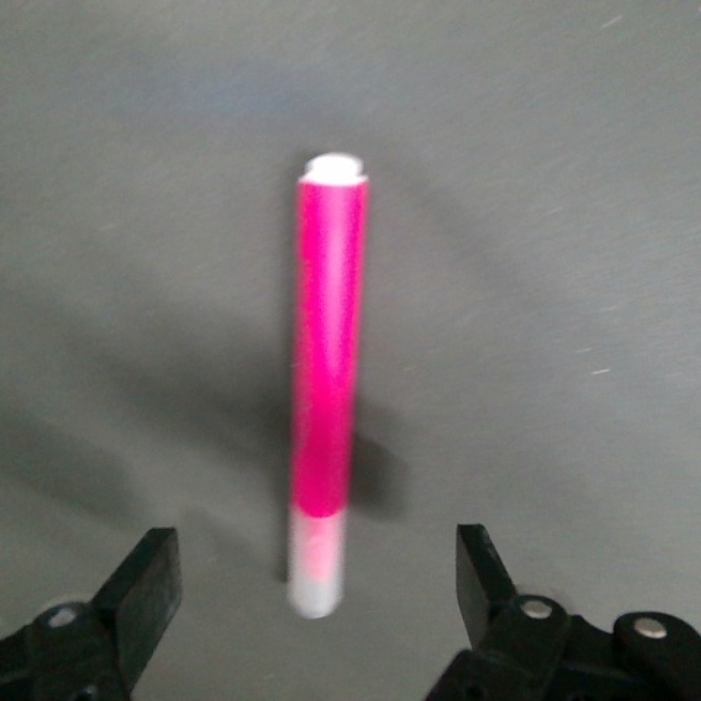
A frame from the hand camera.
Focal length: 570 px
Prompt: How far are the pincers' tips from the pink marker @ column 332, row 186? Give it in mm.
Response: Approximately 107 mm

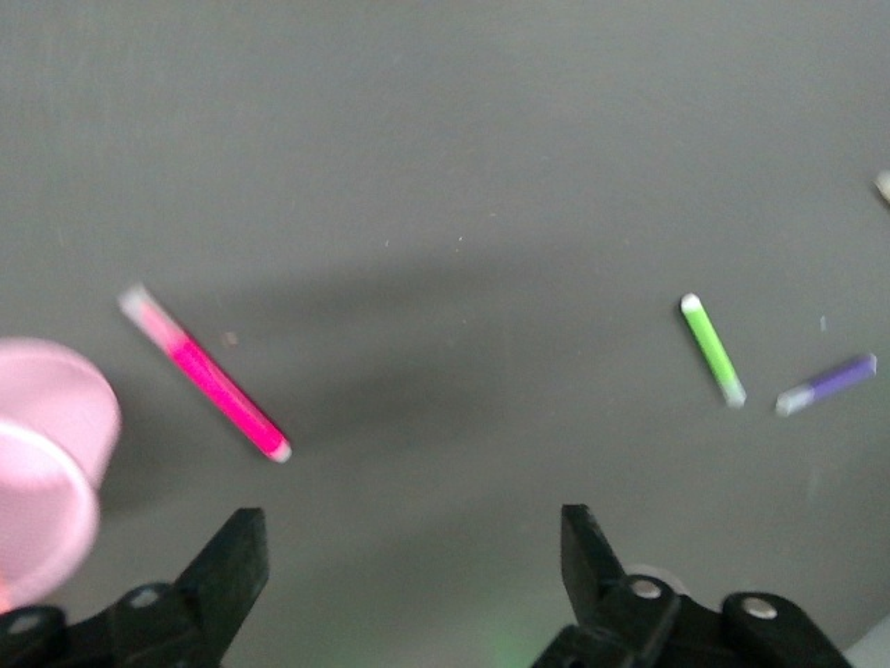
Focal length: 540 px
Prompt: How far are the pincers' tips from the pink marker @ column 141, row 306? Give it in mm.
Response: Approximately 224 mm

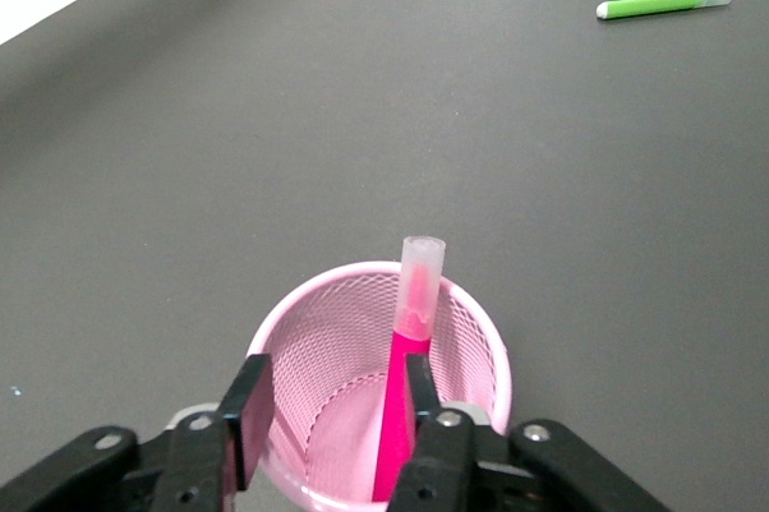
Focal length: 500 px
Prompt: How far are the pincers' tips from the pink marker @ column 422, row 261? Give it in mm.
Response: Approximately 59 mm

